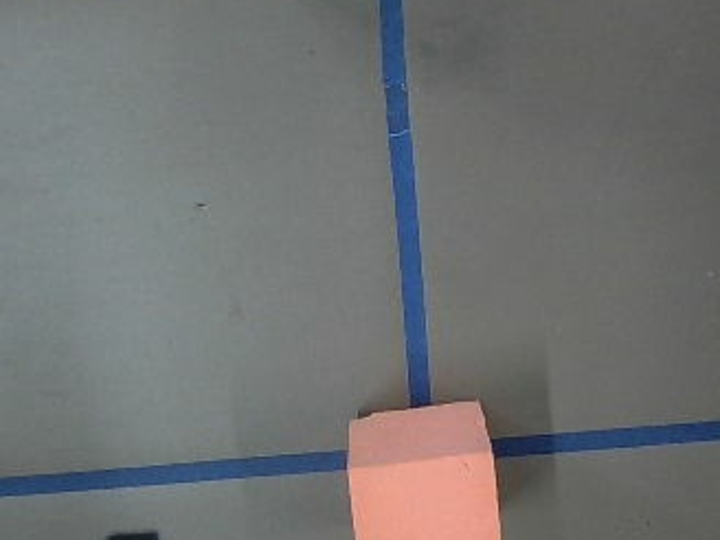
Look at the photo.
Determine whether the spot at (7, 308) is positioned at a distance of less than 70 cm from the camera. yes
Check whether the distance from the camera to the spot at (453, 124) exceeds 30 cm. yes
Under 30 cm from the camera, the spot at (389, 293)? no
Give me the range from the camera to the spot at (80, 268). Use a full sentence. The spot at (80, 268) appears at a camera distance of 47.3 cm.
